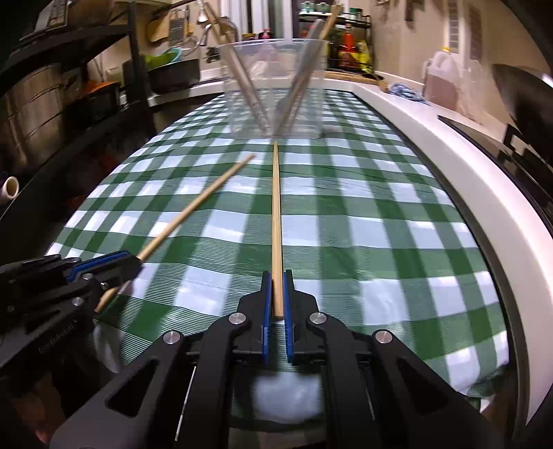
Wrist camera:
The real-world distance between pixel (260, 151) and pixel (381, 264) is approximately 202 mm.
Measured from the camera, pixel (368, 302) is 117 mm away.
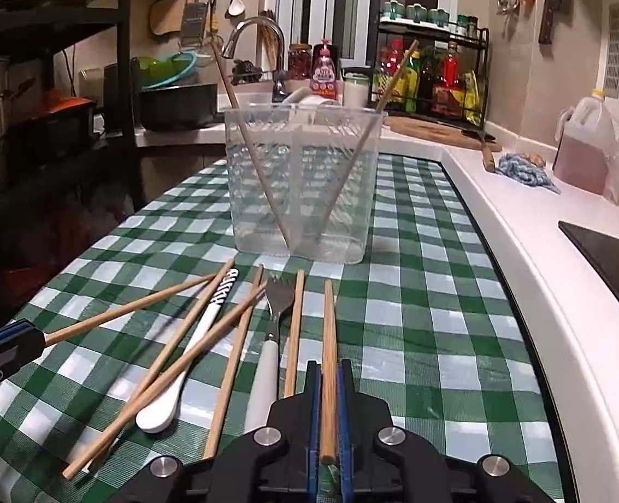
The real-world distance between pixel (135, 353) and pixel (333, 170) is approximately 232 mm.
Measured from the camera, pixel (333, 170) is 306 mm away.
